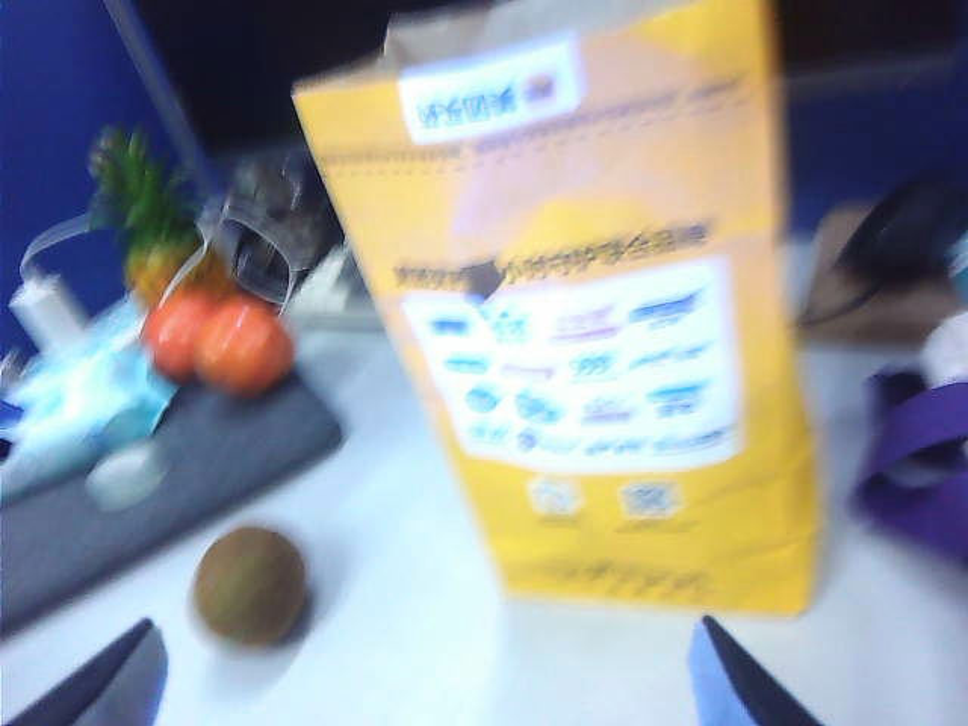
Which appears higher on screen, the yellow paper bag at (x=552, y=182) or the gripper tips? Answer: The yellow paper bag at (x=552, y=182)
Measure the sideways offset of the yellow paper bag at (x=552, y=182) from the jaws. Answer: 24 mm to the right
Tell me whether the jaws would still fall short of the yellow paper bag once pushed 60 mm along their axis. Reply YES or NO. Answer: YES
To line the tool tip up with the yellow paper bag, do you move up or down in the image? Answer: Up
